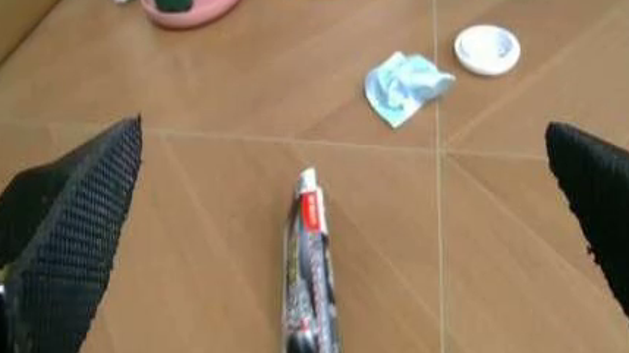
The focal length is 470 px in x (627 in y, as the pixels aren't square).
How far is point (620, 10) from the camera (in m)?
0.766
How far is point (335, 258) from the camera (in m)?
0.544
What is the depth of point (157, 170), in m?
0.666
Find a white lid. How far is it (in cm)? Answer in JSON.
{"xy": [484, 47], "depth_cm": 72.6}
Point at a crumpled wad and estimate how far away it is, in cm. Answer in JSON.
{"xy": [405, 85], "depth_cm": 68.7}
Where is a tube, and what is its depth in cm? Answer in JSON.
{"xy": [311, 303], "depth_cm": 46.5}
